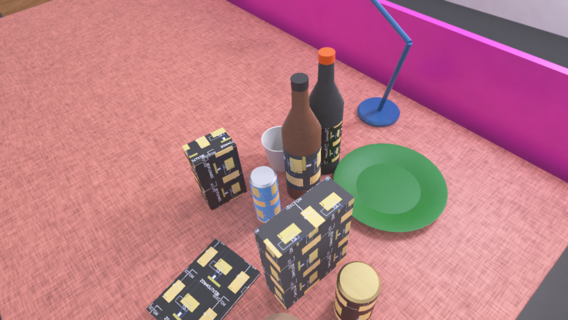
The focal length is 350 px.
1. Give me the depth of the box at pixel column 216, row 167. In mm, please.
706
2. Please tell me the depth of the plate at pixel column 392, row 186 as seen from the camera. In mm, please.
791
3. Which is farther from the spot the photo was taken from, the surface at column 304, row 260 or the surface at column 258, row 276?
surface at column 258, row 276
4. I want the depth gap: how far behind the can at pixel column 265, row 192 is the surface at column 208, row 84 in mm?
428
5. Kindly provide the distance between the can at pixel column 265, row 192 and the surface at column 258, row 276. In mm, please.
162
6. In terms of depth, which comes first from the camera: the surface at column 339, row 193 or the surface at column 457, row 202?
surface at column 339, row 193
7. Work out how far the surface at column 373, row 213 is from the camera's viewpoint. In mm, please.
744
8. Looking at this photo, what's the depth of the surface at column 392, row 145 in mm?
853
